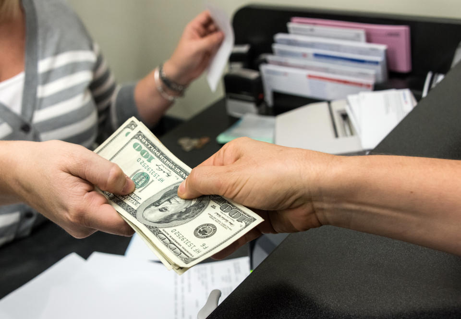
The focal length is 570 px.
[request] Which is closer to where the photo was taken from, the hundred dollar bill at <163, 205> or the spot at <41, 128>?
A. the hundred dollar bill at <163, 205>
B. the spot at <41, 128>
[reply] A.
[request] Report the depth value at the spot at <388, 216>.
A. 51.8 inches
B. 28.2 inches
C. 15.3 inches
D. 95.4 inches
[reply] C.
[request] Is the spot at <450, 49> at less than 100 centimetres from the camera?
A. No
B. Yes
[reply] B.
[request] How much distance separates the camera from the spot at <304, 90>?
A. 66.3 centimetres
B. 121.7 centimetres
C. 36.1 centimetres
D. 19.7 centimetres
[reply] A.
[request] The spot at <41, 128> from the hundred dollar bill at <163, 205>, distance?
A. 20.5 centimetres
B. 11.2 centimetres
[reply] A.
